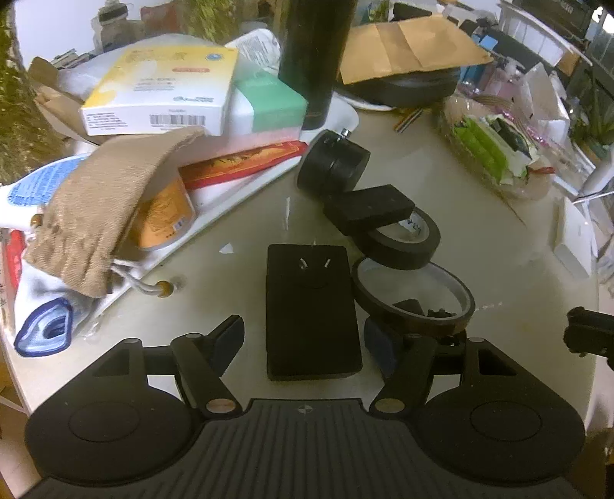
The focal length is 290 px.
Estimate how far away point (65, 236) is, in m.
0.12
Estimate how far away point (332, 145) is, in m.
0.21
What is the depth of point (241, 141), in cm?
23.1
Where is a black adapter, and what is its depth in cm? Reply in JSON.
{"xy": [313, 311], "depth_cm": 16.4}
